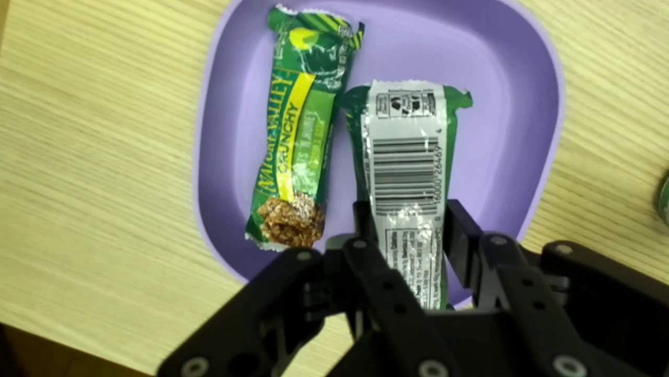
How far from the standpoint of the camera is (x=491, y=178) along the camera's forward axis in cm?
23.1

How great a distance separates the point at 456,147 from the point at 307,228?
10.0cm

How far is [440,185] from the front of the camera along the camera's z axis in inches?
5.86

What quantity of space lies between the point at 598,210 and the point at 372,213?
173 mm

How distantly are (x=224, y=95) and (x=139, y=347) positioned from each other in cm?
19.1

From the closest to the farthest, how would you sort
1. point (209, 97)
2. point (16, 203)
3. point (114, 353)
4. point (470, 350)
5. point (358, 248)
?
point (470, 350) → point (358, 248) → point (209, 97) → point (16, 203) → point (114, 353)

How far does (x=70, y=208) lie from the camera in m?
0.238

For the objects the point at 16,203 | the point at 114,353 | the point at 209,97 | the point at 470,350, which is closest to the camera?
the point at 470,350

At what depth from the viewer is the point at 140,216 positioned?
0.240 m

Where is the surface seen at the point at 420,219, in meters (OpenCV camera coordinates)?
(0.033, 0.014, 0.153)

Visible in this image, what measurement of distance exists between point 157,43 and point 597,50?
0.804 feet

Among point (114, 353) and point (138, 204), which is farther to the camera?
point (114, 353)

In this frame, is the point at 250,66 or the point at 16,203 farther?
the point at 16,203

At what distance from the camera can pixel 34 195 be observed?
0.236 metres

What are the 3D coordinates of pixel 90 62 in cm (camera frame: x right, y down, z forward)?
(-13.9, -6.8, 21.4)

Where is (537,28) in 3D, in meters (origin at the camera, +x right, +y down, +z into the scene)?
(0.095, -0.074, 0.181)

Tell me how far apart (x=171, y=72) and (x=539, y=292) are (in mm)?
209

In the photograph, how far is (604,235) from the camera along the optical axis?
245 mm

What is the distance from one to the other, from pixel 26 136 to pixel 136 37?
0.298 feet

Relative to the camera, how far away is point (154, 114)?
0.223 metres

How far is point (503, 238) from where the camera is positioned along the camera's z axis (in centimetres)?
12.7

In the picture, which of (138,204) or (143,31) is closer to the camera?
(143,31)

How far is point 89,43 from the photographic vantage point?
0.211 metres
